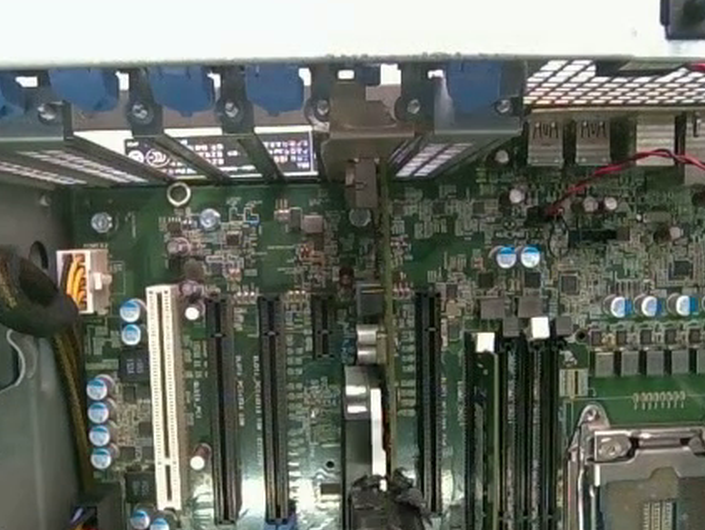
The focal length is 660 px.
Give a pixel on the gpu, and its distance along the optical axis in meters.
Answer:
[368, 417], 0.190 meters

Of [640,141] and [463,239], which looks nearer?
[640,141]

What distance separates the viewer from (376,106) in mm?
151

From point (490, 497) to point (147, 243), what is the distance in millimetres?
171

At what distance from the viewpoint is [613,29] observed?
0.362ft

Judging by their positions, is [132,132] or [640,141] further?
[640,141]

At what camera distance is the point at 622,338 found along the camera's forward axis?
0.864 ft

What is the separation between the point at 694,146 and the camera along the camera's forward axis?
0.234 metres

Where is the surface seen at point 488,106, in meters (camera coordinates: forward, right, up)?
(0.150, 0.031, 0.035)

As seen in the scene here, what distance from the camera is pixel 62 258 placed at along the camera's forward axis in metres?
0.233

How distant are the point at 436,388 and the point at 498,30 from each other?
17.3 centimetres

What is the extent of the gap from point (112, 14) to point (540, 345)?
0.203 m

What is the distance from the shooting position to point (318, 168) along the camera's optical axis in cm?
23.6

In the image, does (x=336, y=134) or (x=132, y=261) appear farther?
(x=132, y=261)

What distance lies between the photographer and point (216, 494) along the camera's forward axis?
0.841 feet

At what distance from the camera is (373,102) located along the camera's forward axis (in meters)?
0.151

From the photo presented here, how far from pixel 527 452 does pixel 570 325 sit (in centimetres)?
5.7

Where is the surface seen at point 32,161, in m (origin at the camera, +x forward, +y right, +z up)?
(0.181, -0.087, 0.028)
